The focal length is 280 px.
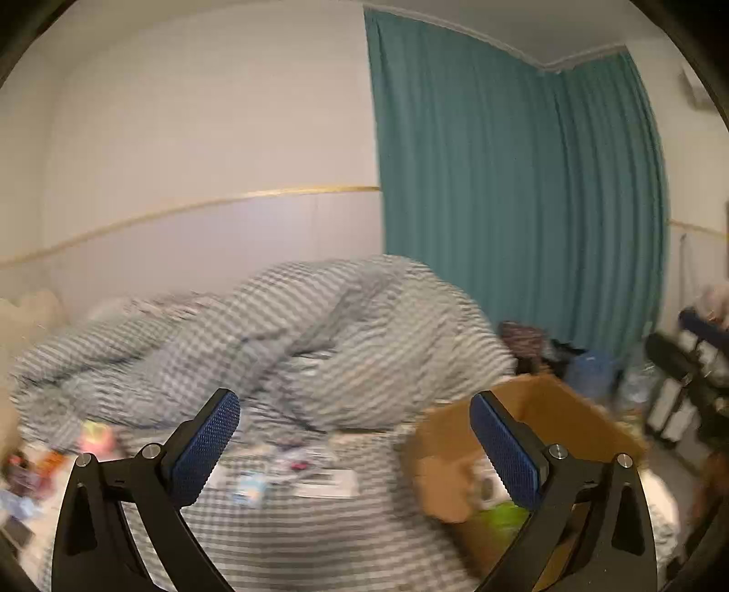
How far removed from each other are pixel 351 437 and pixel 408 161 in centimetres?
136.9

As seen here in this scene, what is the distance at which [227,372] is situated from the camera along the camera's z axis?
46.3 cm

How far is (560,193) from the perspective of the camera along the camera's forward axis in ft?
5.352

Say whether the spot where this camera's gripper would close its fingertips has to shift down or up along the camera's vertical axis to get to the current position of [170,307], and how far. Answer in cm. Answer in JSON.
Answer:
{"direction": "up", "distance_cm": 4.8}

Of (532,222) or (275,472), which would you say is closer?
(275,472)

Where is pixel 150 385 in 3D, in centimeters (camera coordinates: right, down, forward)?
(-40.5, 14.7, 43.7)

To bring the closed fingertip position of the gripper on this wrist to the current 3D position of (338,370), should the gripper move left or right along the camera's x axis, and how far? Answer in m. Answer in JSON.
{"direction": "left", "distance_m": 0.028}

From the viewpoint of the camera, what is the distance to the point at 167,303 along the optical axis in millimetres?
838

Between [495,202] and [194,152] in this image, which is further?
[495,202]

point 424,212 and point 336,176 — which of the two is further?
point 424,212

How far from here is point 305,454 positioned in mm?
457

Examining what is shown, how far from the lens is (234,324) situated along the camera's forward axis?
1.517 feet

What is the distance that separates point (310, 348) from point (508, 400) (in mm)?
378

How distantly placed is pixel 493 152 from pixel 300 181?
123.7 centimetres

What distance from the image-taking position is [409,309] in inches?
23.33

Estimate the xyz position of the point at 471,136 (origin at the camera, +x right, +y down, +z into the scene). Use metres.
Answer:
(0.724, -1.079, 1.371)

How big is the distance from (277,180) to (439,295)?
0.974 metres

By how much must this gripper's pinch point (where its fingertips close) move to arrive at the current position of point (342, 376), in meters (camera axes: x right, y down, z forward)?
(-0.021, 0.084, 0.376)

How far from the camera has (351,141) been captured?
3.964 ft

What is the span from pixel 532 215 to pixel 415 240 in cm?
99.4

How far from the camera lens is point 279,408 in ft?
1.735

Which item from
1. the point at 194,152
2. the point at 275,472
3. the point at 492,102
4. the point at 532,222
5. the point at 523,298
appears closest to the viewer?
the point at 275,472

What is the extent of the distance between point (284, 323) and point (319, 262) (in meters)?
0.191

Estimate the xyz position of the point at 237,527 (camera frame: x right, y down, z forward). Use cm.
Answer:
(-19.1, 35.3, 32.9)

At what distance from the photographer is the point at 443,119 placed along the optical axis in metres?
1.300

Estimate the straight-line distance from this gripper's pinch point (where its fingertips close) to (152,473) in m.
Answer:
0.096

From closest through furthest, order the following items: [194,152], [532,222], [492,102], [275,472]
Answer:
[275,472]
[194,152]
[492,102]
[532,222]
